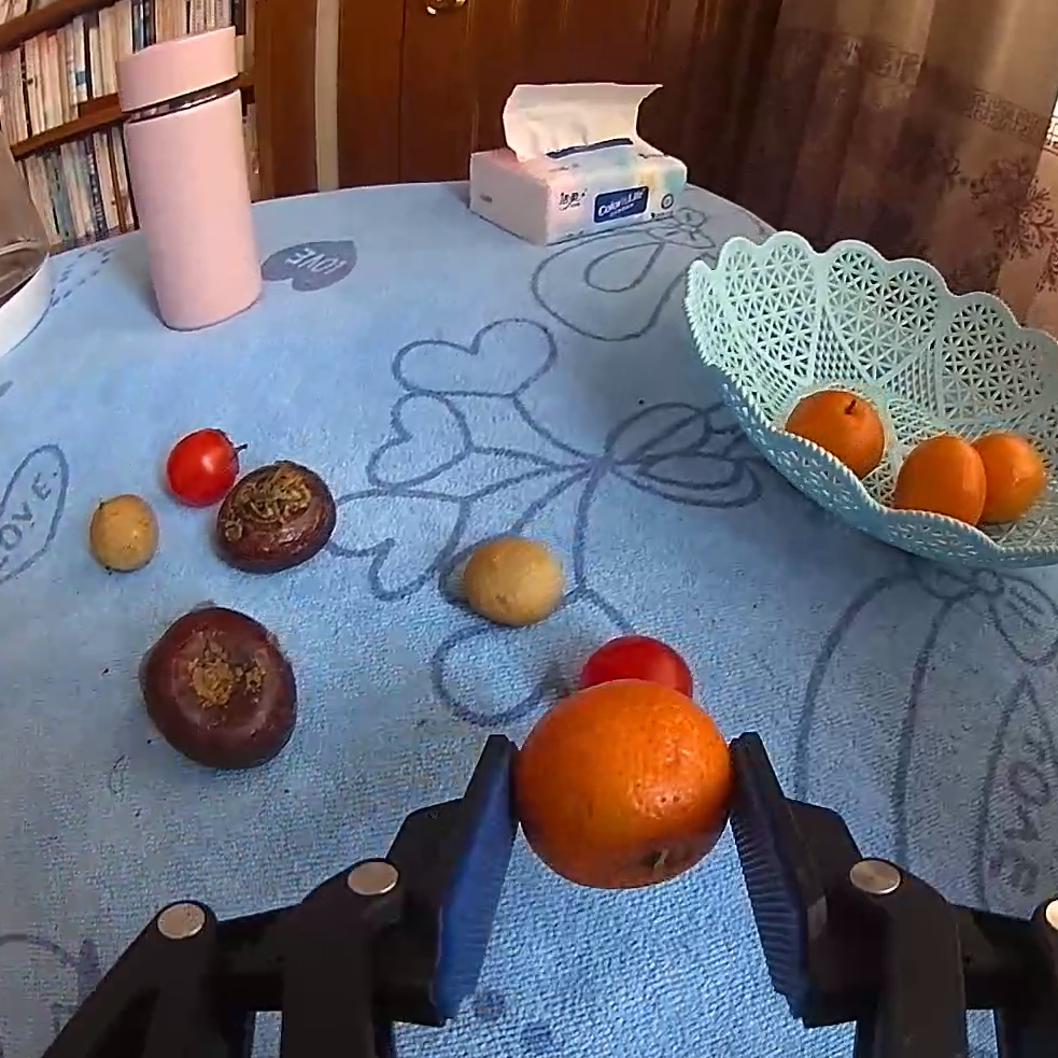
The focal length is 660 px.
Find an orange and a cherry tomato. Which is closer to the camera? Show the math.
Orange: pixel (626, 767), depth ≈ 10.4 cm
Cherry tomato: pixel (632, 656), depth ≈ 16.6 cm
Compare the depths: 10.4 < 16.6
Answer: orange
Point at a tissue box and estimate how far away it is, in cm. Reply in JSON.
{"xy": [584, 189], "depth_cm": 36.3}
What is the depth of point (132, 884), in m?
0.122
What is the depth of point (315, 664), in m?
0.175
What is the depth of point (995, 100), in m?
0.601
